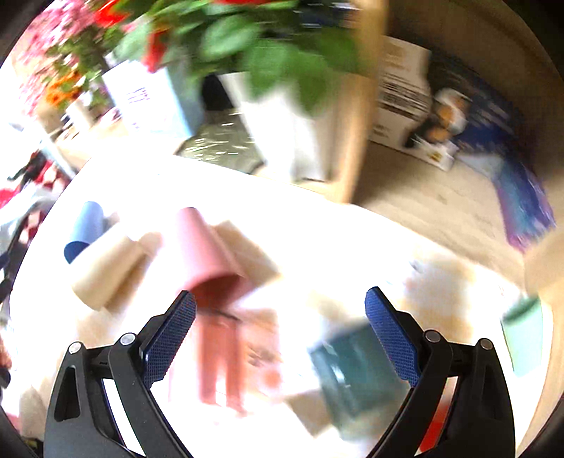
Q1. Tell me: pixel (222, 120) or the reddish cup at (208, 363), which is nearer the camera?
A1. The reddish cup at (208, 363)

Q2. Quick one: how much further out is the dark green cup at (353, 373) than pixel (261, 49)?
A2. 63 millimetres

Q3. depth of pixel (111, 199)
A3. 331 millimetres

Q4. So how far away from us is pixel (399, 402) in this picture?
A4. 146 millimetres

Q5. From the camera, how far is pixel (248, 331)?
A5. 206 millimetres

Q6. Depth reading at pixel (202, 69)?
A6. 180 millimetres

